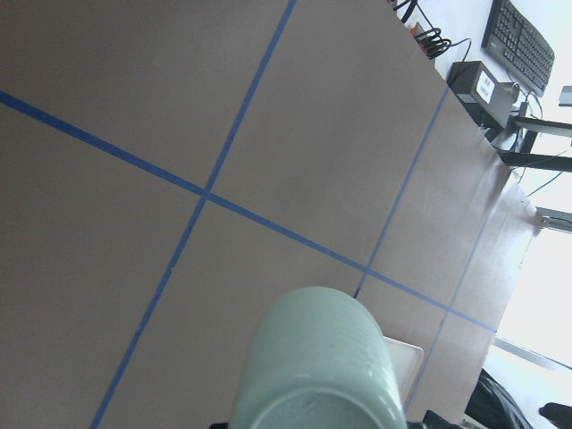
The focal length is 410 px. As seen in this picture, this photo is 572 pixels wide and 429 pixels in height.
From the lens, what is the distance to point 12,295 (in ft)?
1.371

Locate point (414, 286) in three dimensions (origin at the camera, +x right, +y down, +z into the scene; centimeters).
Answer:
(28.7, 15.7, 93.0)

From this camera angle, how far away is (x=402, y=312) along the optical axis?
3.027 feet

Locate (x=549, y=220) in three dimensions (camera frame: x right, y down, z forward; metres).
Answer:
(0.852, 0.013, 1.339)

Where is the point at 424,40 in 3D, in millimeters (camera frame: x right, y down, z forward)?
(281, -358, 845)

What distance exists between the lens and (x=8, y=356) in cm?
42.8

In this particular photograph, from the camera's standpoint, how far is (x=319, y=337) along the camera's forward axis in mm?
139

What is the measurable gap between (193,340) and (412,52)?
1.967 feet

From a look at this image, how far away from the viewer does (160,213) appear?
0.499 meters

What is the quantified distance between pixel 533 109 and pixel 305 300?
1433mm

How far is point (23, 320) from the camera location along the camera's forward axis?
43.0cm

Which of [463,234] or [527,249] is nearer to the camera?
[463,234]

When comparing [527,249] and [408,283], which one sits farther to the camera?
[527,249]

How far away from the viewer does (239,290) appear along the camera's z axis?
60.7 centimetres

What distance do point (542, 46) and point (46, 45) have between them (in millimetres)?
1351

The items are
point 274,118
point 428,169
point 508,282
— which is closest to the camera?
point 274,118

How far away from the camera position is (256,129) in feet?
1.837

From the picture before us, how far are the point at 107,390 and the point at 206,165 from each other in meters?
0.303

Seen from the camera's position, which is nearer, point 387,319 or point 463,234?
point 387,319

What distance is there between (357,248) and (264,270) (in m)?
0.216

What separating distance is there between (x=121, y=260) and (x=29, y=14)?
262 millimetres

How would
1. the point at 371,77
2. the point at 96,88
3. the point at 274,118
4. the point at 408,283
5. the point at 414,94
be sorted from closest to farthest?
the point at 96,88, the point at 274,118, the point at 371,77, the point at 414,94, the point at 408,283

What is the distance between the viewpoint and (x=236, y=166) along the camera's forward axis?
55.3 cm
